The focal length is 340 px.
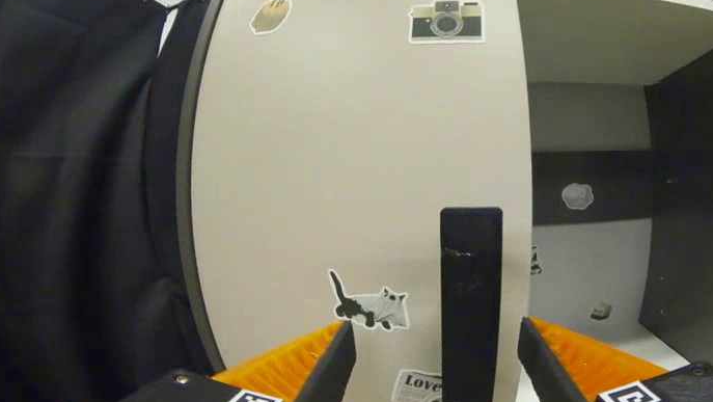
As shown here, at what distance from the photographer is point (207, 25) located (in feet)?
0.830

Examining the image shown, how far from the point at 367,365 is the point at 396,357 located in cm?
2.4

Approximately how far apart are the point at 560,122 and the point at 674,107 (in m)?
0.178

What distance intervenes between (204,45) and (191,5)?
3.159 feet

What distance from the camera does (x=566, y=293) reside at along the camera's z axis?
42.8 cm

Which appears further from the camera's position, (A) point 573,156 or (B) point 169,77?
(B) point 169,77

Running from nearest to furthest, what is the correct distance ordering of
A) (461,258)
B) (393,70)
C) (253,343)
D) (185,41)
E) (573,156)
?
(461,258)
(393,70)
(253,343)
(573,156)
(185,41)

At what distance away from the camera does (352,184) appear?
0.210 meters

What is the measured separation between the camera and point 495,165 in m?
0.180

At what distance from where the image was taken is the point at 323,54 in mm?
214

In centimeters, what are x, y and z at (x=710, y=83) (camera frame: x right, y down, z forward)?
(36.6, -13.0, 17.5)

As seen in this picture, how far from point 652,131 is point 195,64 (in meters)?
0.589

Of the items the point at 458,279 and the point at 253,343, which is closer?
the point at 458,279

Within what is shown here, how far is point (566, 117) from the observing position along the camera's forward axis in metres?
0.406

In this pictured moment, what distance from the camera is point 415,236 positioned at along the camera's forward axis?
19.8 cm

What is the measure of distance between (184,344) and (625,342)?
3.790ft

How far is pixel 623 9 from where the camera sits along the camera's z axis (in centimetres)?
15.6

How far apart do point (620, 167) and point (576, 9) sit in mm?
326

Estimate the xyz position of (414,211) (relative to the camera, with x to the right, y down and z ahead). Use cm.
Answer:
(3.5, 0.7, 19.7)

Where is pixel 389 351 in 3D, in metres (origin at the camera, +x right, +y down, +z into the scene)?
(0.017, 0.119, 0.210)

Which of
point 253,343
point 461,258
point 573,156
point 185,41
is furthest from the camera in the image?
point 185,41

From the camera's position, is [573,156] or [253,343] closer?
[253,343]

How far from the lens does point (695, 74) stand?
0.647 feet
